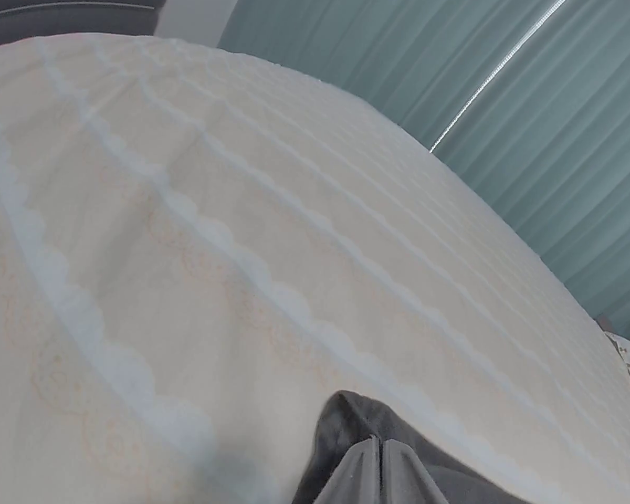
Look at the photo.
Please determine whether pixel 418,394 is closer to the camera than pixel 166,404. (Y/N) N.
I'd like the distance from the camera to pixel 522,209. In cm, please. 111.6 cm.
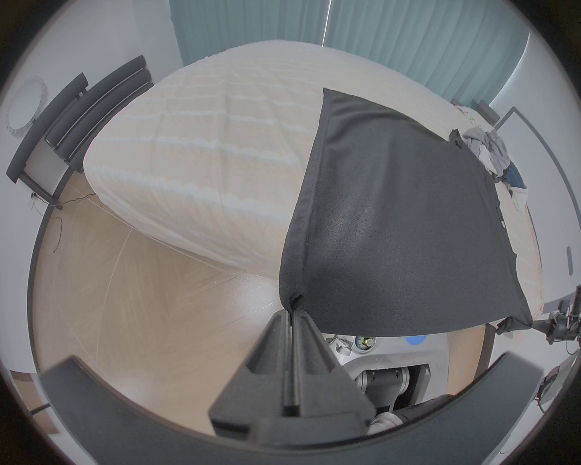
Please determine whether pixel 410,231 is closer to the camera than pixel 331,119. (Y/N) Y.
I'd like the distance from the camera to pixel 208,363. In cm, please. 40.9 cm.
